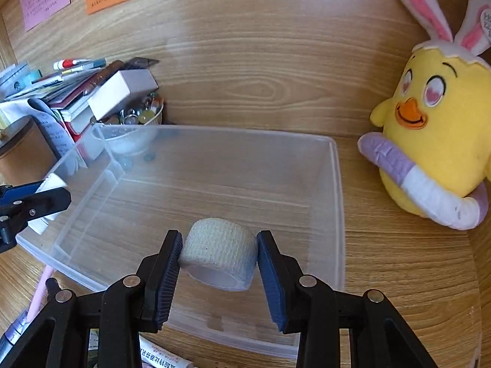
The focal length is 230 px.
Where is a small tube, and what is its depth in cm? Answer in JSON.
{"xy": [164, 361], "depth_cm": 11.6}
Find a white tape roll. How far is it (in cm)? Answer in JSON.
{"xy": [218, 256], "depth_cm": 9.4}
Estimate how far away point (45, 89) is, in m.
0.216
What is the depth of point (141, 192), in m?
0.261
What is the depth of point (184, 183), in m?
0.258
